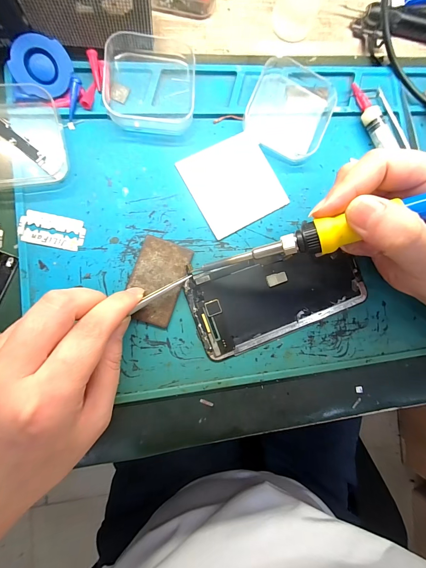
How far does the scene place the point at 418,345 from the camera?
0.730ft

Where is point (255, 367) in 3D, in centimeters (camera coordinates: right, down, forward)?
(3.3, 6.4, 20.6)

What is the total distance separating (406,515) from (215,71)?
1445mm

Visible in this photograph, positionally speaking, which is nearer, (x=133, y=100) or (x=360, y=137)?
(x=133, y=100)

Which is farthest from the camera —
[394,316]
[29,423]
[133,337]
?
[394,316]

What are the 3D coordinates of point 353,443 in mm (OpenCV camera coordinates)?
(252, 286, 483)

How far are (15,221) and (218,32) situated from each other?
221mm

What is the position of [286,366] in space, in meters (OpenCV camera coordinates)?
(0.057, 0.064, 0.208)

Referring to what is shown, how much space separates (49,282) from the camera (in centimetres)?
19.1

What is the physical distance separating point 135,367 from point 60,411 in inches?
2.53

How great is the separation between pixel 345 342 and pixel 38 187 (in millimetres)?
258

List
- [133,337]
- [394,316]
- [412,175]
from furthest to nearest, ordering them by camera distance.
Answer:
1. [394,316]
2. [133,337]
3. [412,175]

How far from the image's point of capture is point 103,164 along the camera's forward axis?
20.0 cm

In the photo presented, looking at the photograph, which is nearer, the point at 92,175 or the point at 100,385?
the point at 100,385

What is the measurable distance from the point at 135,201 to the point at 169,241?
39 millimetres

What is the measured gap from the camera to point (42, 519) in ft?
2.844

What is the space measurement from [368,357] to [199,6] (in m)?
0.315

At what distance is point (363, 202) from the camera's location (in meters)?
0.137

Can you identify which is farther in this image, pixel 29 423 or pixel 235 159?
pixel 235 159

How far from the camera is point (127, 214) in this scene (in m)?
0.200

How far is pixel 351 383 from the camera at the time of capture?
0.216m

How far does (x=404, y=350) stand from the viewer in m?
0.220

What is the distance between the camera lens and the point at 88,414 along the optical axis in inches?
6.22
